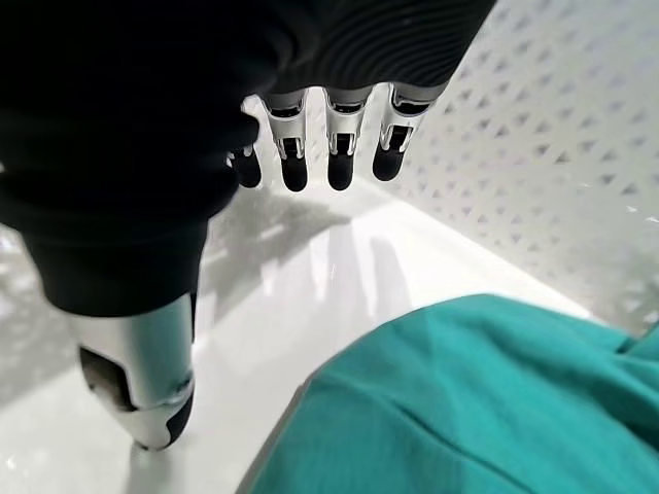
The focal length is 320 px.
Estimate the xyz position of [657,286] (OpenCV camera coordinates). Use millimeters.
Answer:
(153, 11, 143)

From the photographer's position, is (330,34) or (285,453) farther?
(285,453)

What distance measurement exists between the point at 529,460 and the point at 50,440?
161mm

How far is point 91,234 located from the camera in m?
0.046

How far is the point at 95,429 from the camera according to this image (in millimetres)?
115

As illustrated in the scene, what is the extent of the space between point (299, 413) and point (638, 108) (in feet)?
0.565

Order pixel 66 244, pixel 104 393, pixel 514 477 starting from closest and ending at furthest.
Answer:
pixel 66 244 < pixel 104 393 < pixel 514 477

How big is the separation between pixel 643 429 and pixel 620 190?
0.095 metres

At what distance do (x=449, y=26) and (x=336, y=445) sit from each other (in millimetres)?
112

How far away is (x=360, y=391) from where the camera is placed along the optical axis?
0.373ft

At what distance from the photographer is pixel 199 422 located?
0.120 meters

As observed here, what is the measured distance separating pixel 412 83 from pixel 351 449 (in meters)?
0.105

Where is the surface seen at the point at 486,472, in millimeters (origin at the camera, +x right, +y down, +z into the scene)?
(52, 64, 98)

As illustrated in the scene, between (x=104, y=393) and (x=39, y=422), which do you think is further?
(x=39, y=422)

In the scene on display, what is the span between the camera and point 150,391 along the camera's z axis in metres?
0.069

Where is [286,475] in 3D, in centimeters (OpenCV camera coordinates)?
(-0.8, 6.3, 9.6)

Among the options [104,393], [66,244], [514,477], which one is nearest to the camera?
[66,244]

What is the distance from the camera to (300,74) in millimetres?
77

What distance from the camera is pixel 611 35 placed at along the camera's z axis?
0.117m

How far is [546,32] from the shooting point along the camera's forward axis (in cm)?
13.0

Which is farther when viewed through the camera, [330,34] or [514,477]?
[514,477]

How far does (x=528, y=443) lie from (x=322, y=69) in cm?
13.2

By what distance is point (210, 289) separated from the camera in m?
0.165
